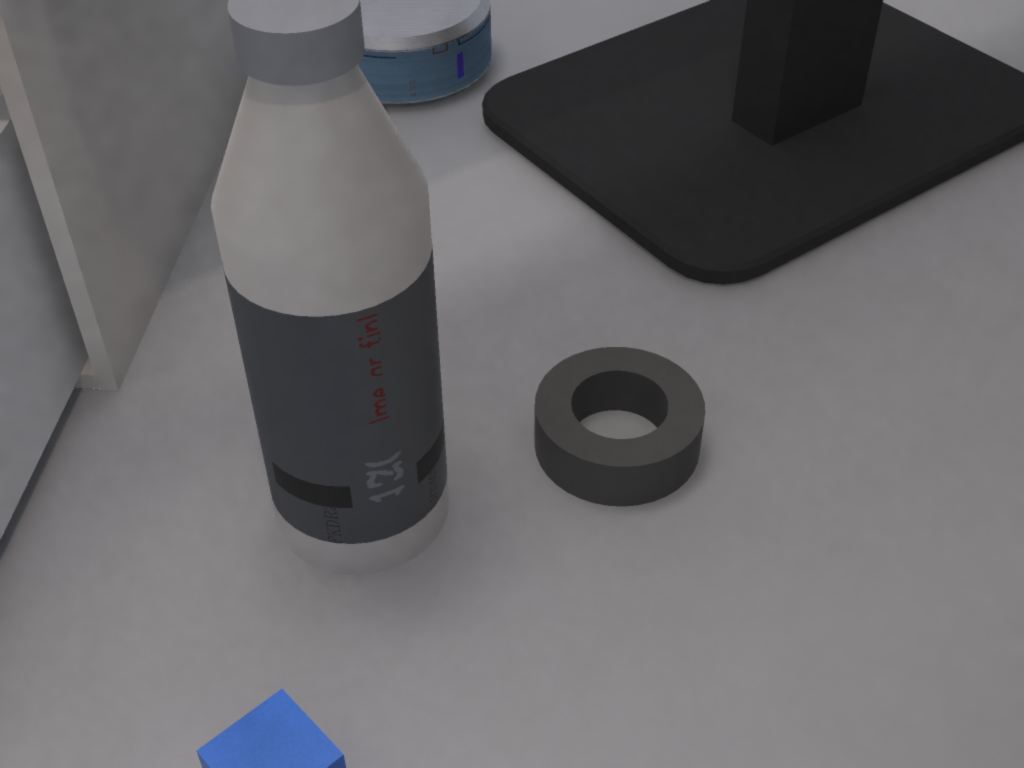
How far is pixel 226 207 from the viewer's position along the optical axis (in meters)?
0.311

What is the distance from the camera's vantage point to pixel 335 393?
33.6cm

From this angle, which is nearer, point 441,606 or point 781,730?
point 781,730

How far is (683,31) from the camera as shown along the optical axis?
613 mm

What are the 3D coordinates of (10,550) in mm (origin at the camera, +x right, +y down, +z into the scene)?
(-158, 52, 398)

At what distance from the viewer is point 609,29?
635mm

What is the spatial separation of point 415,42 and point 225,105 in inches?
3.47

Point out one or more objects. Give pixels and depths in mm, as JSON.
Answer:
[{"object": "bottle", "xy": [332, 291], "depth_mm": 312}]

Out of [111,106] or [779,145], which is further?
[779,145]

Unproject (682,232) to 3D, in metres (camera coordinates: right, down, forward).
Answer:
(0.067, -0.059, 0.498)

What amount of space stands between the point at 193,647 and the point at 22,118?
0.536 feet

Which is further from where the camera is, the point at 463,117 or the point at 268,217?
the point at 463,117

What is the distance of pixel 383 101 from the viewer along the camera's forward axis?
57.9 cm

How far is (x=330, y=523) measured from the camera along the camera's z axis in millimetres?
374

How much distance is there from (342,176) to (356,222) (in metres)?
0.012

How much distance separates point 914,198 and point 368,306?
0.980 feet

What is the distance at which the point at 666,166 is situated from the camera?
0.530 meters

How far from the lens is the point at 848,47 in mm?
533
